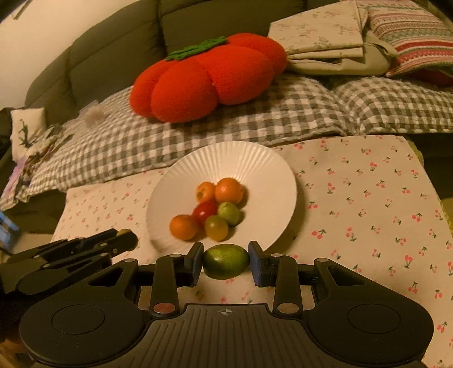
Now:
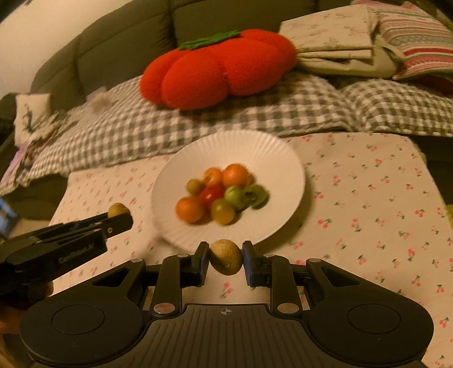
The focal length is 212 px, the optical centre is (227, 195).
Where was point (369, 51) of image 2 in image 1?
[360, 49]
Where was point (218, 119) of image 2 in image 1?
[209, 130]
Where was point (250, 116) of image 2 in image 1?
[241, 125]
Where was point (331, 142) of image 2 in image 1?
[325, 148]
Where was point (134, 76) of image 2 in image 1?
[126, 86]
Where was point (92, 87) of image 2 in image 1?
[85, 100]
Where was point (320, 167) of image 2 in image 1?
[314, 175]
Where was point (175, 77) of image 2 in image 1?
[163, 91]
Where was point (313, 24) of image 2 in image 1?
[302, 24]
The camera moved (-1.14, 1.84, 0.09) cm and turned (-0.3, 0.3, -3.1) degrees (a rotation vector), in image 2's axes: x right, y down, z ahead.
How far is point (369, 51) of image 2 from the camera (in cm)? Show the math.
Same point in image 1: (360, 49)
Lens distortion: too large to triangulate
Depth ≈ 31.8 cm
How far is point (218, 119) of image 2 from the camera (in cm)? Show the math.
Same point in image 1: (209, 130)
Lens distortion: small
Without the rotation = (209, 130) rotated by (0.3, -0.3, 3.1) degrees = (211, 128)
Disparity in y = 128 - 119 = 9 px, too small to triangulate
Depth ≈ 38.5 cm
